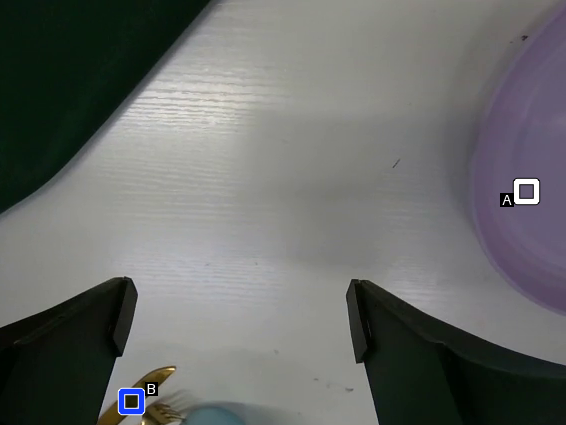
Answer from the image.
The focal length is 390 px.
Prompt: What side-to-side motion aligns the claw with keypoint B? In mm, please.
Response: left: 100 millimetres

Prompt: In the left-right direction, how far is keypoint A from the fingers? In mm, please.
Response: right: 167 millimetres

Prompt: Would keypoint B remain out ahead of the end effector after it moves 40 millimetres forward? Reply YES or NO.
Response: NO

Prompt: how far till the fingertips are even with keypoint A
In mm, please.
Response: 90 millimetres

